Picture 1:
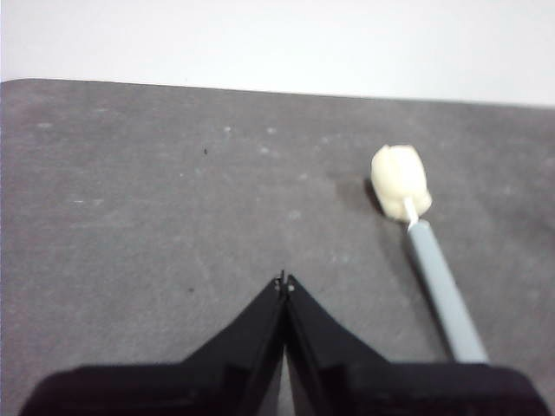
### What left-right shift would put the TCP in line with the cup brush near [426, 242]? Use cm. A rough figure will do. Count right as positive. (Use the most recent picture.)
12

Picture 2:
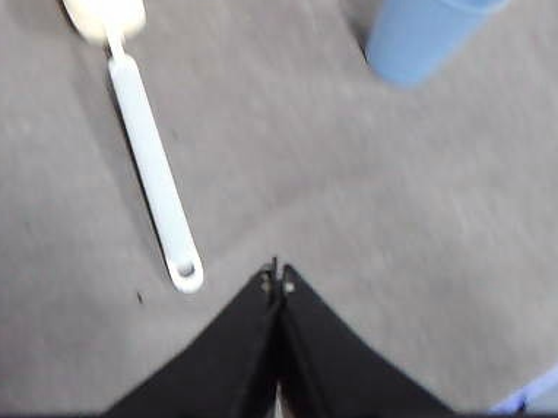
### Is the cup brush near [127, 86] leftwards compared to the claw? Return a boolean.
true

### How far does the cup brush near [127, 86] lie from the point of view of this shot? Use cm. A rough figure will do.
44

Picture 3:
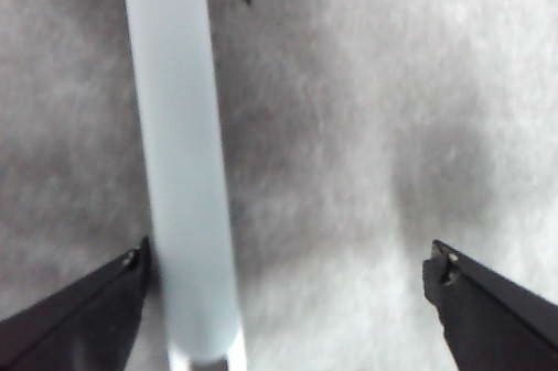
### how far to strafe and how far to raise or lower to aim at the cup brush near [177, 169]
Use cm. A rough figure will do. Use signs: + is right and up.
-3, 2

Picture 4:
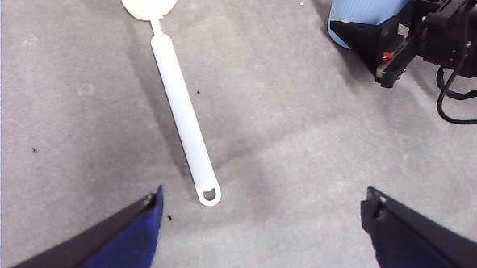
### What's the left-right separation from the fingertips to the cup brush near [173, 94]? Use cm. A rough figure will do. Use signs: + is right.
-8

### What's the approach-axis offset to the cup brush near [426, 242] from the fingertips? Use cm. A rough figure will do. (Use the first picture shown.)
19

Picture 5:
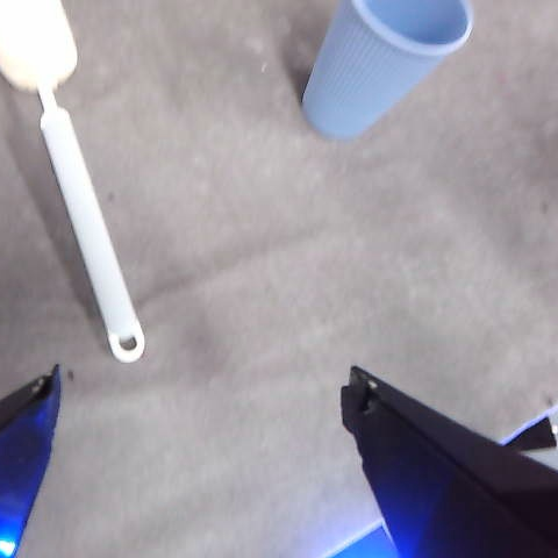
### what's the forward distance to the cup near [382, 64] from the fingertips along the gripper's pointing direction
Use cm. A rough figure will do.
24

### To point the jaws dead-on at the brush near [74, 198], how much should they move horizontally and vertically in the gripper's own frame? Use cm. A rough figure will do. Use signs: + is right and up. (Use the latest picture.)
-8, 1

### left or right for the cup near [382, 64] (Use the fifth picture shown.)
right

